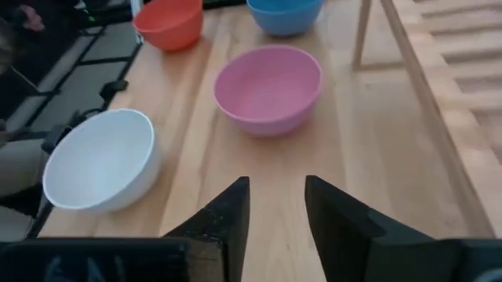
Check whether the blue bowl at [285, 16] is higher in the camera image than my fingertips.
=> Yes.
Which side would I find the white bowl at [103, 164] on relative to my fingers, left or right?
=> For the white bowl at [103, 164], it's left.
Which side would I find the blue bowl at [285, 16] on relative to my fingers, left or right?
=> For the blue bowl at [285, 16], it's right.
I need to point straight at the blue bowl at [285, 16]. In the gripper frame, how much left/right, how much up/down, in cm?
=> The sideways and vertical offset from the gripper's axis to the blue bowl at [285, 16] is 4.6 cm to the right and 10.6 cm up.
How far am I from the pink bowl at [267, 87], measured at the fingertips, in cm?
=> About 32.1 cm straight-line.
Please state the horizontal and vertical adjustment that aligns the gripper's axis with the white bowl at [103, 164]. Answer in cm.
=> The gripper should go 23.3 cm to the left and 10.7 cm down.
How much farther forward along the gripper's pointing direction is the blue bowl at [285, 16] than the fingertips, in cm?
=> 38.8 cm more.
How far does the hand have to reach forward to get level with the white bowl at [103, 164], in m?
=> Something like 0.244 m.
